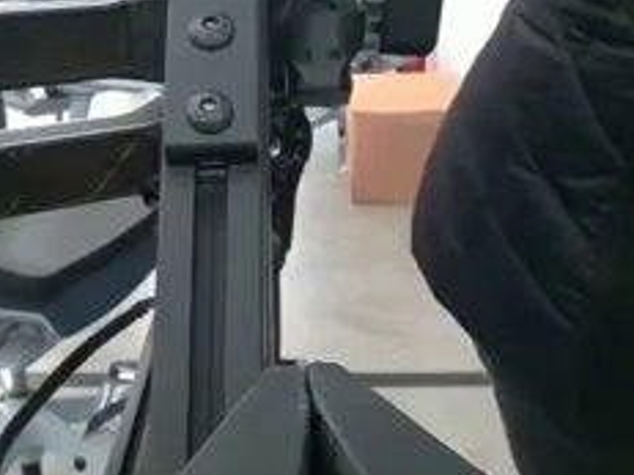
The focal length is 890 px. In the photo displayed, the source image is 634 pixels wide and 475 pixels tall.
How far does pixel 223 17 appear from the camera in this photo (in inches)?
7.46

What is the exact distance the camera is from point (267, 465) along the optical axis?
0.248 feet

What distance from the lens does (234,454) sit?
7.8 centimetres

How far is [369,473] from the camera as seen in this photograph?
77 mm
